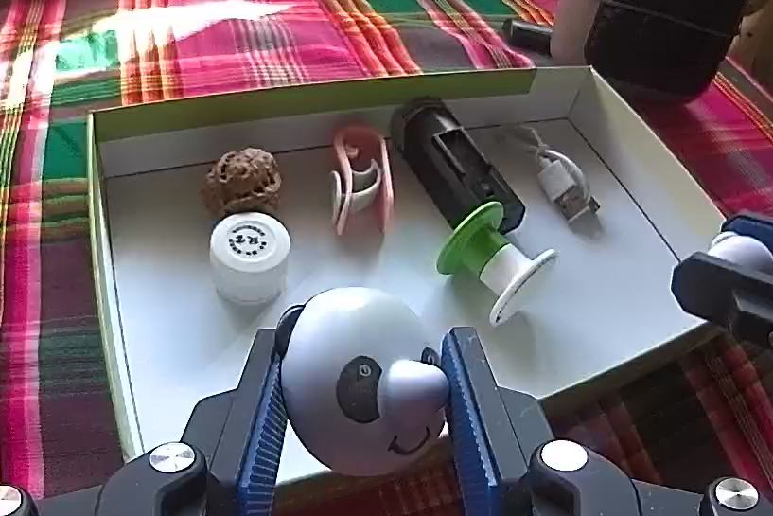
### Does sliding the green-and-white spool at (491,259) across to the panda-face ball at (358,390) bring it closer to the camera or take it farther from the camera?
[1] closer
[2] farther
[1]

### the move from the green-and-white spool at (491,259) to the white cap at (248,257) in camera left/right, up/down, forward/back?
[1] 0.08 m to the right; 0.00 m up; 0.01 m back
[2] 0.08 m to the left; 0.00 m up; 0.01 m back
[2]

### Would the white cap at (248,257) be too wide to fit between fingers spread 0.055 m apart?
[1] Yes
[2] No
[2]

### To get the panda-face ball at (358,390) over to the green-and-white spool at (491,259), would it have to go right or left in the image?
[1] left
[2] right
[2]

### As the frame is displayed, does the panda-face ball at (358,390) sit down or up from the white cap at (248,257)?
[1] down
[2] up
[1]

